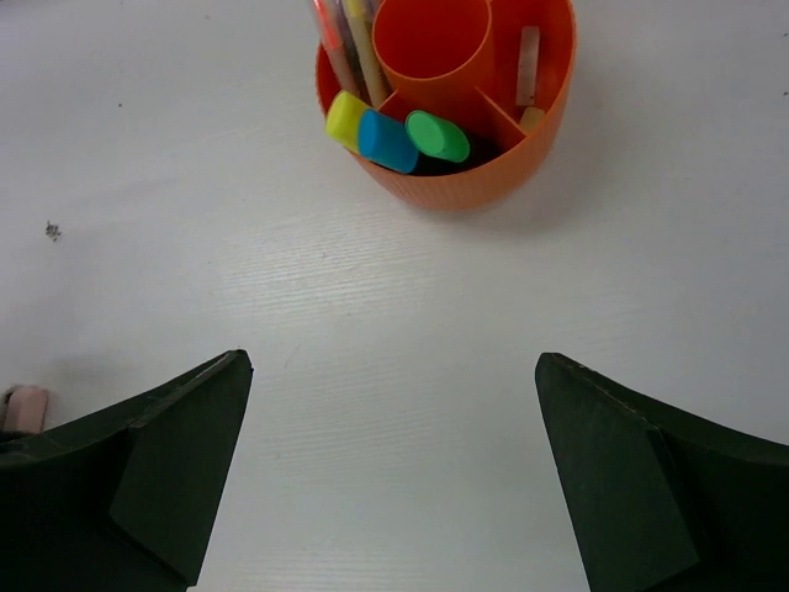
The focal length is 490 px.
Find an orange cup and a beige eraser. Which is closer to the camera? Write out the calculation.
Orange cup: pixel (477, 73), depth ≈ 25.4 cm
Beige eraser: pixel (26, 410), depth ≈ 40.6 cm
Depths: 25.4 < 40.6
Closer: orange cup
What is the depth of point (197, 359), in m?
0.395
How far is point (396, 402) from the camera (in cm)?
35.0
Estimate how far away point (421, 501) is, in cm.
33.8
